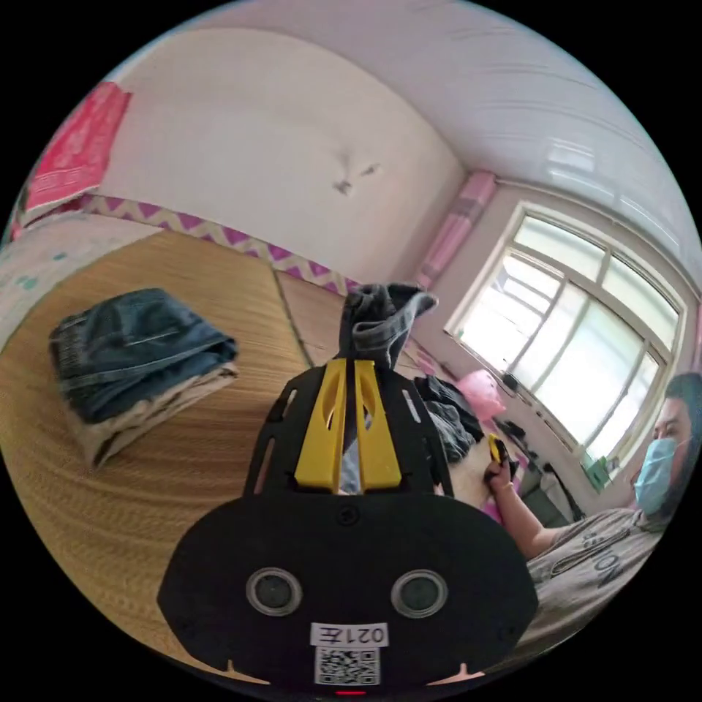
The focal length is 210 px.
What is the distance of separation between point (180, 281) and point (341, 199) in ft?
4.95

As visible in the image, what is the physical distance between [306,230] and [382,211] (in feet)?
2.54

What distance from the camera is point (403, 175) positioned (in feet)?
4.93

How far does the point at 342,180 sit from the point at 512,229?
177.3cm

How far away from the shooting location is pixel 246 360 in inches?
19.53

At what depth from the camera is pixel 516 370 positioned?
146.8 cm

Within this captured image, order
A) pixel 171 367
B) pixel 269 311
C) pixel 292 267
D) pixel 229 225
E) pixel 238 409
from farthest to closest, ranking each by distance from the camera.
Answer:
pixel 292 267
pixel 229 225
pixel 269 311
pixel 238 409
pixel 171 367

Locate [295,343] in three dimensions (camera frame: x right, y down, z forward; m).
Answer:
(-0.208, -0.045, 0.723)

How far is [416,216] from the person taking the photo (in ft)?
6.05

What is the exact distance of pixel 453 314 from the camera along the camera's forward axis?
1885mm

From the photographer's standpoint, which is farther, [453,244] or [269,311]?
[453,244]

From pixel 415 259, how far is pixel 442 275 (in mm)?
379

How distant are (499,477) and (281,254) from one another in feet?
6.59

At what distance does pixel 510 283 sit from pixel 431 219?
1.10m

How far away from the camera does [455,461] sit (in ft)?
1.92

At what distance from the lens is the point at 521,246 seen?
4.835 ft

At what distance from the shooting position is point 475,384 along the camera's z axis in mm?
1178

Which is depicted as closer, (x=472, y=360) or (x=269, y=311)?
(x=269, y=311)

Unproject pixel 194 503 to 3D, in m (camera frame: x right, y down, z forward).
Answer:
(-0.217, 0.201, 0.184)

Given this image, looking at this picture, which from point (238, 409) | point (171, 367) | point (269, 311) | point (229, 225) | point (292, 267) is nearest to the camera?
point (171, 367)

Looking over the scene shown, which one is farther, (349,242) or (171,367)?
(349,242)

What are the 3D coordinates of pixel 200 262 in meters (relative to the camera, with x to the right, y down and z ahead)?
(-0.813, -0.497, 0.850)

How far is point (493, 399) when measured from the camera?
111.5 centimetres
